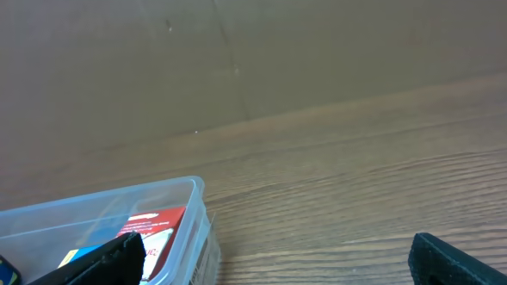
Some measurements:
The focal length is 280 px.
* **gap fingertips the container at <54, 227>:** 35 centimeters.
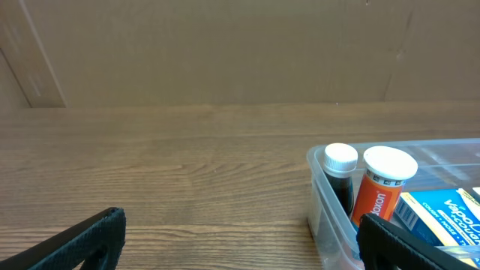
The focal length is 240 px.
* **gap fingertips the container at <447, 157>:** 29 centimeters.
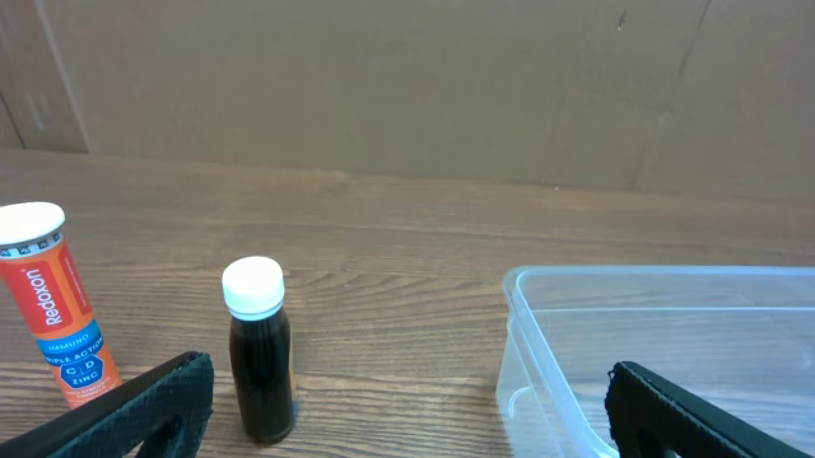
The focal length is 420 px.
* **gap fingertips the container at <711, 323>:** 30 centimeters.
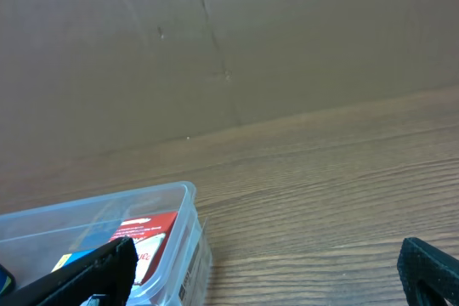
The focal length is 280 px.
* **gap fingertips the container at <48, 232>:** 35 centimeters.
